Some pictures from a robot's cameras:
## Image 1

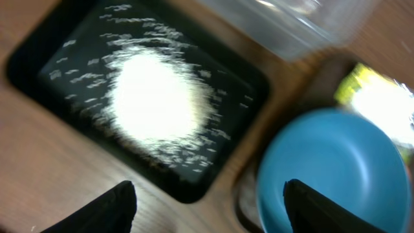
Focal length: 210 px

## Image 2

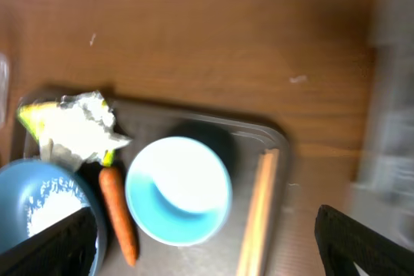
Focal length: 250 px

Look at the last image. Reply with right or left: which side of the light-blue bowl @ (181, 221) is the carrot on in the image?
left
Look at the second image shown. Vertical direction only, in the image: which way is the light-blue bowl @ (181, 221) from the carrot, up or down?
down
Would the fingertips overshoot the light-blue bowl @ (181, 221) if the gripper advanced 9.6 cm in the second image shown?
No
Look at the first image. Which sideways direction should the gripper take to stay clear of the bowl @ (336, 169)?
left
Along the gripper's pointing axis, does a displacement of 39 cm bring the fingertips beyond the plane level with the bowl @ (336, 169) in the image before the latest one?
Yes
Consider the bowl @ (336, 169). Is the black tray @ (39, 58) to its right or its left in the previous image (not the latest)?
left
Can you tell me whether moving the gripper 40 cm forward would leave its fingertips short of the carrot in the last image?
No
